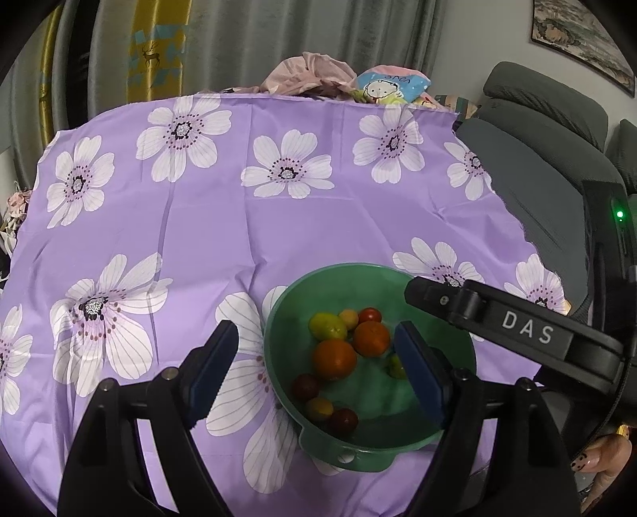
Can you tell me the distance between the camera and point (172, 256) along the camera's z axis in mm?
336

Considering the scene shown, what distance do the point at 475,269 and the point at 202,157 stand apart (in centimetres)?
68.2

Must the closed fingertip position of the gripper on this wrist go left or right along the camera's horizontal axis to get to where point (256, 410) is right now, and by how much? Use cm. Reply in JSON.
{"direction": "left", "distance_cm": 5.8}

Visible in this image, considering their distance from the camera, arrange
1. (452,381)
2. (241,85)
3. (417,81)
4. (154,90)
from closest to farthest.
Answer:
1. (452,381)
2. (417,81)
3. (154,90)
4. (241,85)

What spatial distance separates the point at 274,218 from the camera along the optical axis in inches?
17.46

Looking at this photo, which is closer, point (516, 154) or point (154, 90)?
point (516, 154)

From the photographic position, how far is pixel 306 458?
0.149 m

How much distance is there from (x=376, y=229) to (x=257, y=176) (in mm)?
314

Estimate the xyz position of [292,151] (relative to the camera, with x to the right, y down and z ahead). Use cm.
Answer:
(-7.2, -28.7, 59.9)

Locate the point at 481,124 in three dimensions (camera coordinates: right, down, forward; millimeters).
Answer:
(594, -498, 644)

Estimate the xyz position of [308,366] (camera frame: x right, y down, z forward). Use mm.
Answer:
(-12, 115, 246)

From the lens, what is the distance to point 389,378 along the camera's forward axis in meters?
0.248

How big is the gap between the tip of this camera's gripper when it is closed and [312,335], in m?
0.153

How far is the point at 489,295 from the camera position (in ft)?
0.259

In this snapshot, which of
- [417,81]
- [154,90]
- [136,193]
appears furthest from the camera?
[154,90]

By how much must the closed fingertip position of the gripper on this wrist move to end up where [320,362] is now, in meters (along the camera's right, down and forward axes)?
(0.001, 0.065, 0.094)

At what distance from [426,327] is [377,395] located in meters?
0.101

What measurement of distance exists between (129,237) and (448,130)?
0.916 m

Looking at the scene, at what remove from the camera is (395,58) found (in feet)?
3.077

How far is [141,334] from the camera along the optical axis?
0.230 metres

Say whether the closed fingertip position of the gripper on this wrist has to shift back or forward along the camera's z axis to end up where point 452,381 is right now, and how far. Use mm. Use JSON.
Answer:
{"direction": "back", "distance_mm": 64}

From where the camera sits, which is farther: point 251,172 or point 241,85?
point 241,85

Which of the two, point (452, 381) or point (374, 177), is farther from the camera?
point (374, 177)

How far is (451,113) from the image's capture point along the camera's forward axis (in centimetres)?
60.7

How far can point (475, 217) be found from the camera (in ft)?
1.788

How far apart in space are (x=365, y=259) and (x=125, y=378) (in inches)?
15.53

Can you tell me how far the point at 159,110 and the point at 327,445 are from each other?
720 millimetres
